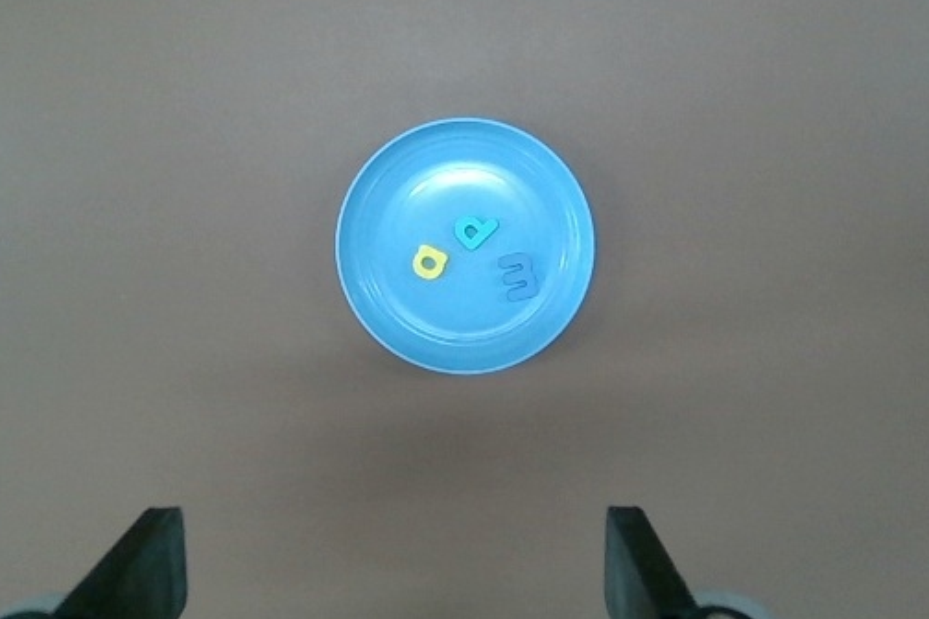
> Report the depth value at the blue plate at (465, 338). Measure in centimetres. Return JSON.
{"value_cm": 56.8}
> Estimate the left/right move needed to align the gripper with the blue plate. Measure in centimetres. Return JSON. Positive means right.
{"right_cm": 2.8}
